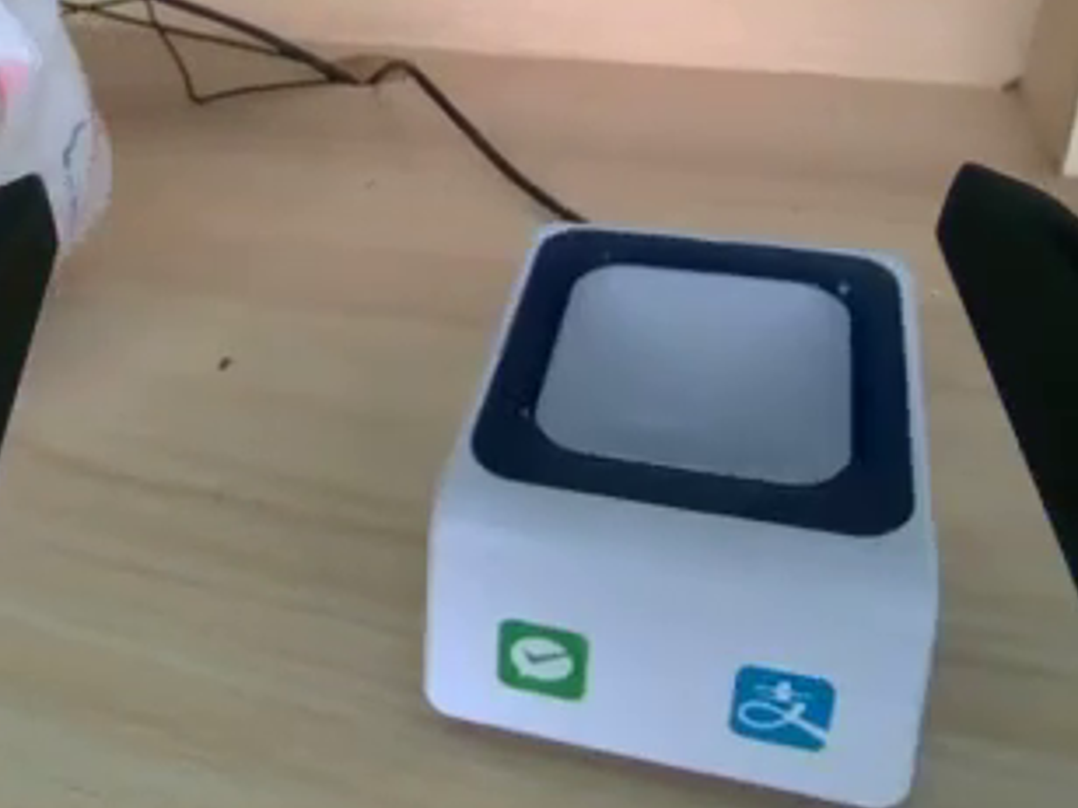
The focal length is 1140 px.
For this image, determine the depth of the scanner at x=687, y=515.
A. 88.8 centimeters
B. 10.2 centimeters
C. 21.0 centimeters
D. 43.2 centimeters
C.

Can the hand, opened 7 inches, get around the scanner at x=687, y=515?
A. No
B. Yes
B.

